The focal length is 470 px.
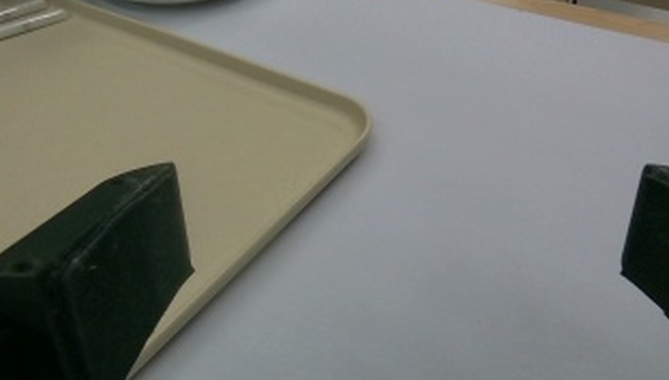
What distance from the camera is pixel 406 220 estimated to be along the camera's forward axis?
228 millimetres

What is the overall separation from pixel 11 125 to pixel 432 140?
0.824 feet

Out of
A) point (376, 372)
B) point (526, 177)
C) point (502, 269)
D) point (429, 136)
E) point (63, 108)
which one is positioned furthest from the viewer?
point (63, 108)

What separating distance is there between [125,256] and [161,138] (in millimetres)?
220

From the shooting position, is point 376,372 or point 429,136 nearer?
point 376,372

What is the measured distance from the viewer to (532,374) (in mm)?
166

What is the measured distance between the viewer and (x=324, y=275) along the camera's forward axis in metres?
0.207

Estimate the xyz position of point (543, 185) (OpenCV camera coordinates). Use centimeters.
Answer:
(11.2, -0.2, 23.9)

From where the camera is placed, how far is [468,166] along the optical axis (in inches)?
10.01

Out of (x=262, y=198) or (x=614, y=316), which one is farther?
(x=262, y=198)

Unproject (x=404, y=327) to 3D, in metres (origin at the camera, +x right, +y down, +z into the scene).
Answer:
(0.028, 0.055, 0.185)

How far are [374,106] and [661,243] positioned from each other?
23.6cm

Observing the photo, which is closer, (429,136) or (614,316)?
(614,316)

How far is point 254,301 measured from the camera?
200 millimetres

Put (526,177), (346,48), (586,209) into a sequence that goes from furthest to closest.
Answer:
(346,48)
(526,177)
(586,209)

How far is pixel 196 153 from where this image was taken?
0.880 feet

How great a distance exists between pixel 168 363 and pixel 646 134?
28.5cm

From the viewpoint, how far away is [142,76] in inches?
13.10

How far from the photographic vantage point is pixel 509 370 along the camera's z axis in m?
0.168

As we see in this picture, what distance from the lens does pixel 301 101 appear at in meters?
0.299

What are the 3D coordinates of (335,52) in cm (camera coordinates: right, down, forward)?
(0.2, -10.4, 35.7)

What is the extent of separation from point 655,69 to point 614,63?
29 mm

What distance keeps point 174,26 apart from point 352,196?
25.0 centimetres
